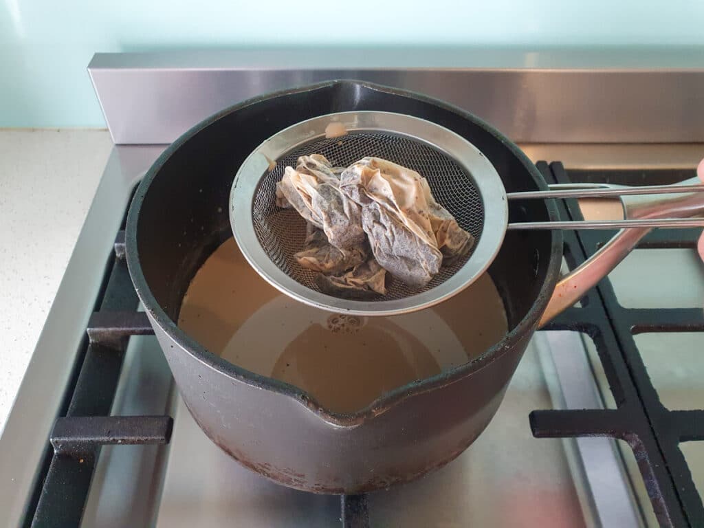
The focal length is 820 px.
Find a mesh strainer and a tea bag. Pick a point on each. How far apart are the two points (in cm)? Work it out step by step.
Mesh strainer: at (362, 141), depth ≈ 37.0 cm
Tea bag: at (394, 218), depth ≈ 32.8 cm
Gap across the image ≈ 3.9 cm
Depth gap = 37.0 − 32.8 = 4.2 cm
Total distance = √(gap across the image² + depth gap²) = √(3.9² + 4.2²) = 5.7 cm
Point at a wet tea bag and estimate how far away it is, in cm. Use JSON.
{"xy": [322, 201], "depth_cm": 33.5}
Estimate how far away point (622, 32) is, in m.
0.417
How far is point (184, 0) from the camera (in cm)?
39.4
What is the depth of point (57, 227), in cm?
41.3
